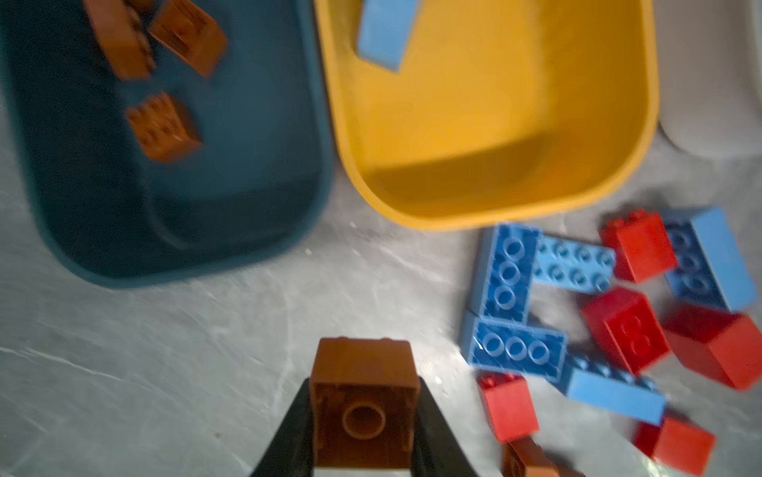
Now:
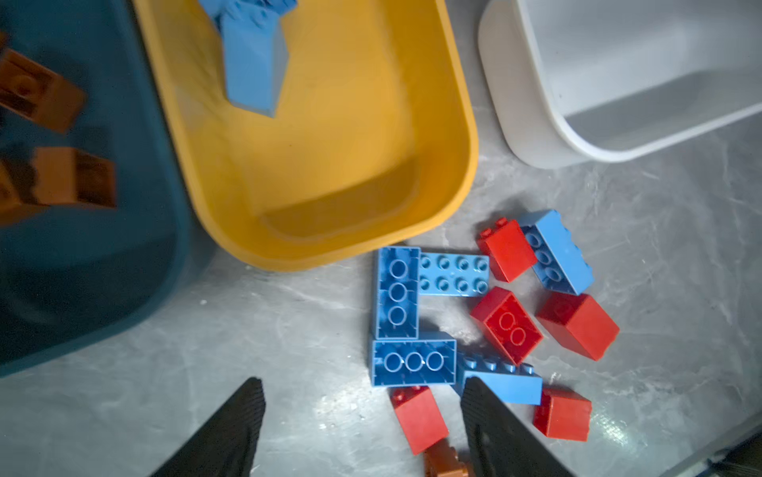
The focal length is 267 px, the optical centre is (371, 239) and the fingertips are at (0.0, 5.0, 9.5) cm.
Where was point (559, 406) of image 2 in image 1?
[673, 432]
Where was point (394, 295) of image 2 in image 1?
[505, 275]
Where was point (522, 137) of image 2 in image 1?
[691, 118]
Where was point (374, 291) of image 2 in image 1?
[480, 268]
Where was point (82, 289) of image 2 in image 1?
[214, 222]
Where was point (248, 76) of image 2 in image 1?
[384, 25]
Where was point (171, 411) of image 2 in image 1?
[270, 347]
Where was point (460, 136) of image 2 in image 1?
[630, 113]
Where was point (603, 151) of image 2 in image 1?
out of view
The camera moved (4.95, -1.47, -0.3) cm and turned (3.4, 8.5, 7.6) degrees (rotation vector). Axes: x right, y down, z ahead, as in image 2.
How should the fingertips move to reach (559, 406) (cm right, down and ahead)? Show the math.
Same point in image 1: (673, 432)
Lens distortion: small
Corrected for the turn = (673, 432) rotated by (-3.4, -8.5, -7.6) degrees = (624, 391)
Parallax in x = 624 − 559 = 65 px
Pixels from centre = 624 − 371 = 253 px
Depth = (focal length × move right − pixels from centre × move ahead) / parallax = (267 × 4.95 − 253 × (-0.3)) / 65 = (1321.65 − (-75.9)) / 65 = 1397.55 / 65 = 21.5 cm
Right of the camera ≈ 15.3 cm
Down from the camera ≈ 12.7 cm
From the fingertips = (right, down, depth) − fingertips = (15.3, 12.7, 21.5) − (0.0, 5.0, 9.5) = (15.3, 7.7, 12.0) cm
If I closed now, would that point be between the fingertips? no
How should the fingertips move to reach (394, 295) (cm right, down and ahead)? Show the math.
Same point in image 1: (505, 275)
Lens distortion: small
Corrected for the turn = (505, 275) rotated by (-3.4, -8.5, -7.6) degrees = (464, 274)
Parallax in x = 464 − 394 = 70 px
Pixels from centre = 464 − 371 = 93 px
Depth = (focal length × move right − pixels from centre × move ahead) / parallax = (267 × 4.95 − 93 × (-0.3)) / 70 = (1321.65 − (-27.9)) / 70 = 1349.55 / 70 = 19.3 cm
Right of the camera ≈ 1.7 cm
Down from the camera ≈ 3.8 cm
From the fingertips = (right, down, depth) − fingertips = (1.7, 3.8, 19.3) − (0.0, 5.0, 9.5) = (1.7, -1.2, 9.8) cm
If I closed now, would that point be between the fingertips? no
